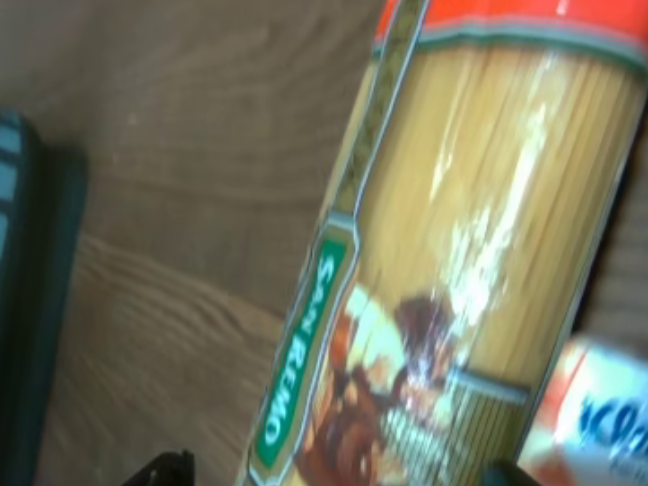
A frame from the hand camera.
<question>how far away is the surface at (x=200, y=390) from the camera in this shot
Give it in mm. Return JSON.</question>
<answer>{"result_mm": 255}</answer>
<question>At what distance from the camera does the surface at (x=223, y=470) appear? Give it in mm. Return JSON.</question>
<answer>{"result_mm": 230}</answer>
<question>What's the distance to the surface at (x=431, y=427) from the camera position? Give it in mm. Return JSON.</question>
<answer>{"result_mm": 132}</answer>
